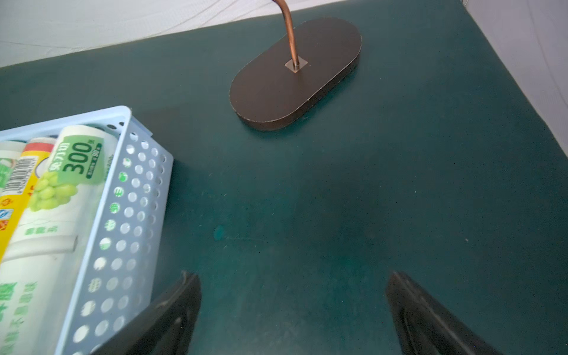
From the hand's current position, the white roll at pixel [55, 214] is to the left.
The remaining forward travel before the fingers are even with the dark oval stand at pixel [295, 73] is 10.5 in.
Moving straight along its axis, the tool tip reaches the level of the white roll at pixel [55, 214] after 3.0 in.
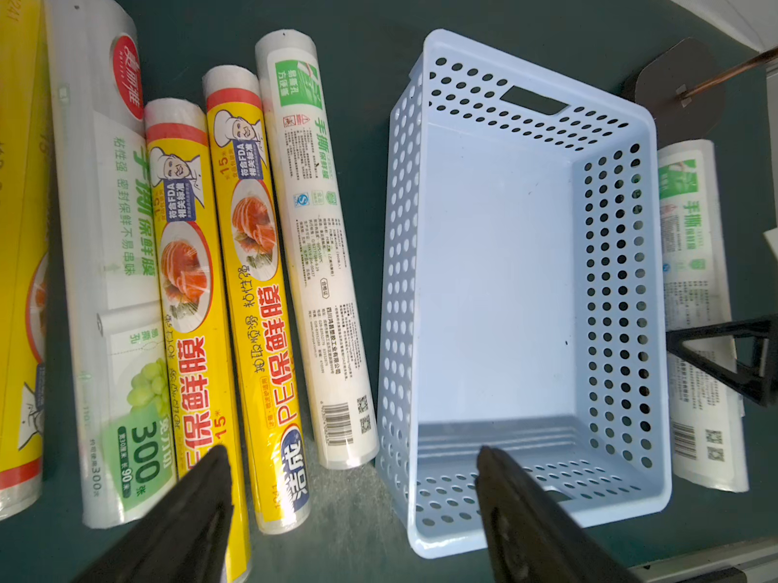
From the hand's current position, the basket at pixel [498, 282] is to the right.
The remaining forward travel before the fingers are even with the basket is 9.0 in.
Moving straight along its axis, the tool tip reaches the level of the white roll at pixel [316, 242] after 6.1 in.
